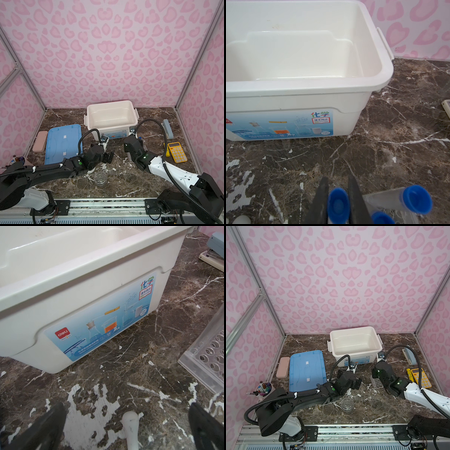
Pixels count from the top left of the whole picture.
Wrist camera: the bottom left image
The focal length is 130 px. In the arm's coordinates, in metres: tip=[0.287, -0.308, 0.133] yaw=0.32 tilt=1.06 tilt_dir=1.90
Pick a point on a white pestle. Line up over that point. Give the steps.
White pestle: at (130, 429)
Going straight down, the gripper lands at: (126, 419)
Offset right in the picture: about 0.007 m
Offset up in the picture: about -0.012 m
Picture right, in the arm's axes = (cos(yaw), sin(yaw)) = (cos(0.32), sin(0.32)) = (0.949, 0.315)
Picture up, in the arm's axes = (-sin(yaw), cos(yaw)) = (-0.315, 0.949)
Move = offset right * picture right + offset up * picture up = 0.007 * (0.949, 0.315) + (-0.012) * (-0.315, 0.949) = (0.010, -0.009) m
Goal = tip + move = (0.287, -0.308) + (0.010, -0.009) = (0.297, -0.317) m
Distance to move = sqrt(0.010^2 + (-0.009)^2) = 0.013 m
Already lined up (within 0.02 m)? 0.013 < 0.02, so yes
